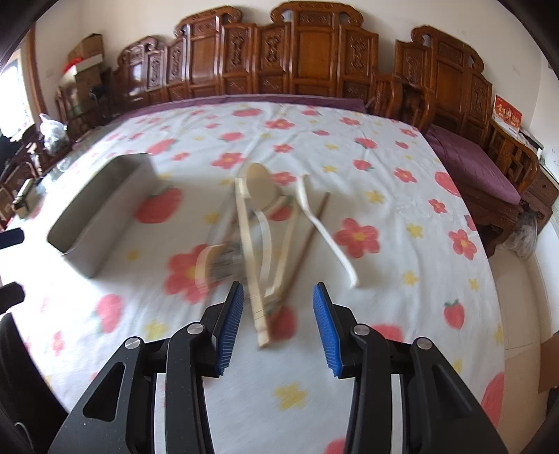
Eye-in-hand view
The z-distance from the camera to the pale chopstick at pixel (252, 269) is 0.196 metres.
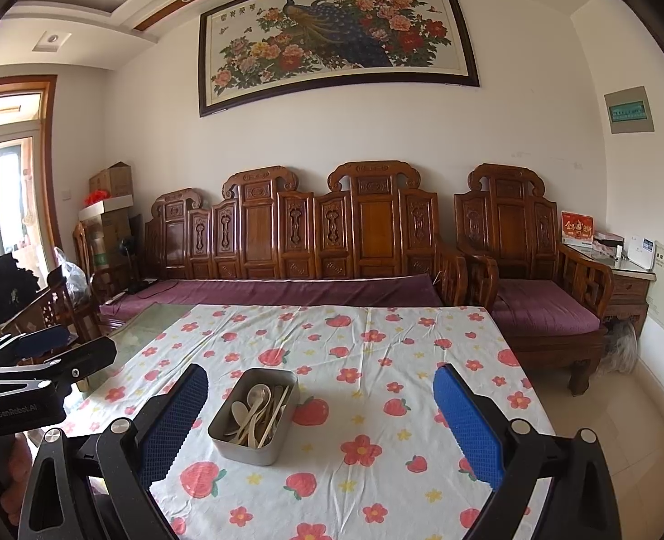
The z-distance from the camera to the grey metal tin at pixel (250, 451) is 0.355 metres.
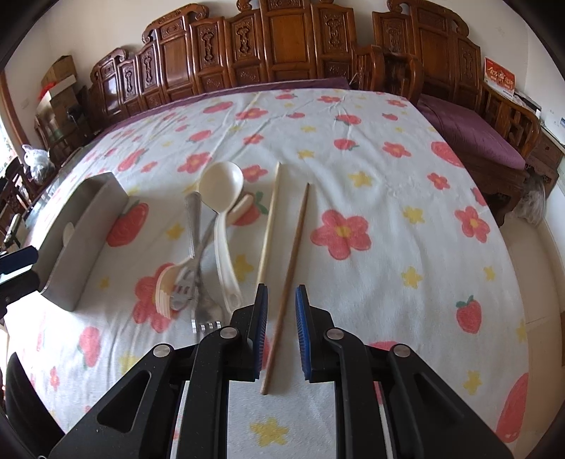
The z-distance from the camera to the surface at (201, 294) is 0.173 metres.
